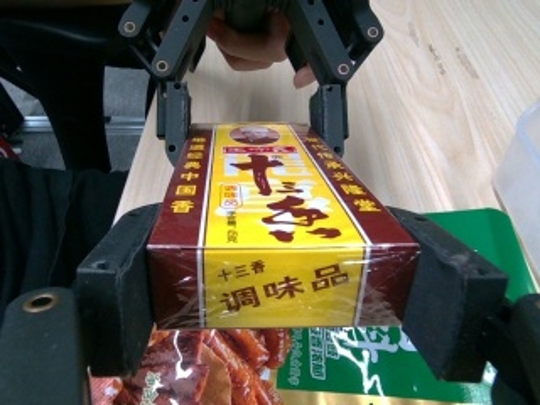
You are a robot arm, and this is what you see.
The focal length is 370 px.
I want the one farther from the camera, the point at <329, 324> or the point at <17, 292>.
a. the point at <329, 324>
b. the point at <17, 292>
b
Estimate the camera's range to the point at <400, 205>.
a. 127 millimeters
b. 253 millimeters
b
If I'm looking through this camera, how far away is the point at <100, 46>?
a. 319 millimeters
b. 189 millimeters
a
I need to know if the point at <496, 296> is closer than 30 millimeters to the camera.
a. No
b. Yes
a
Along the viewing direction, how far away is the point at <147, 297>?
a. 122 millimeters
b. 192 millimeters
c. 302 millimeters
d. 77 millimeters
d
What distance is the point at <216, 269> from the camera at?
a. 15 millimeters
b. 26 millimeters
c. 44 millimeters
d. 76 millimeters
d
